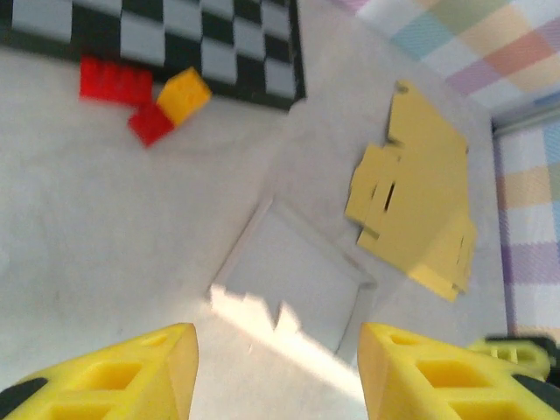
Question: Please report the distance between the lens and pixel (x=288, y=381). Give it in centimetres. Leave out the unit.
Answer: 39

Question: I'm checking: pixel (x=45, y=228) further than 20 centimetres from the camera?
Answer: Yes

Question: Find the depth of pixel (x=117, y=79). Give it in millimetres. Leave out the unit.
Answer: 326

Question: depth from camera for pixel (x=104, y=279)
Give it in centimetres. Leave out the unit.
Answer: 31

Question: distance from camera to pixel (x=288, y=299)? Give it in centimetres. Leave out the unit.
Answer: 41

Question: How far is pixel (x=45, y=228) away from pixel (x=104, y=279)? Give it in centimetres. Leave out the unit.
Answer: 7

